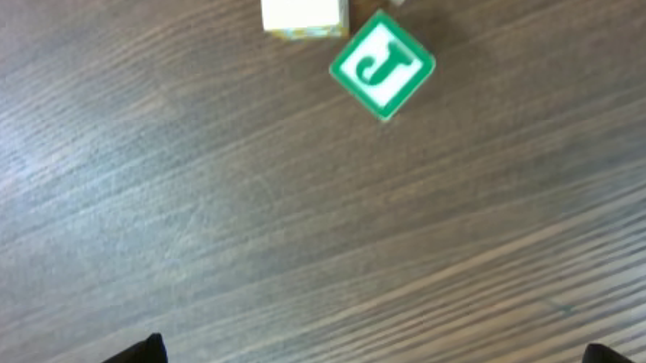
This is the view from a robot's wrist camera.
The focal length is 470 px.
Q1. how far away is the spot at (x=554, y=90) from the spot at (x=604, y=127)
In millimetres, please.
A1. around 28 millimeters

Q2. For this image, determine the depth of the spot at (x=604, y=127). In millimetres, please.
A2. around 191 millimeters

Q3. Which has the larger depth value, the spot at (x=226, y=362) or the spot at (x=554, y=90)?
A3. the spot at (x=226, y=362)

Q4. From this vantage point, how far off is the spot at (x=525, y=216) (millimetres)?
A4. around 203 millimeters

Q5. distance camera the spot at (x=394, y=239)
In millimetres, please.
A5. around 216 millimeters

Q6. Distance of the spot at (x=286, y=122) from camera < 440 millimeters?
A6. yes

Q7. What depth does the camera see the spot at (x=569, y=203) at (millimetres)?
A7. around 198 millimeters

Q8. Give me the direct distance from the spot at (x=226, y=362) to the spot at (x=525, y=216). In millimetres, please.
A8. around 164 millimeters

